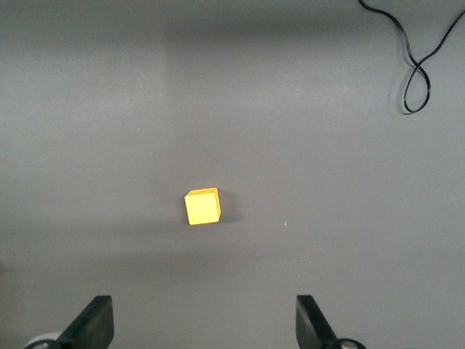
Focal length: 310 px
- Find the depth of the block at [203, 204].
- 51.6 centimeters.
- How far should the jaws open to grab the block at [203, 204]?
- 5.4 centimeters.
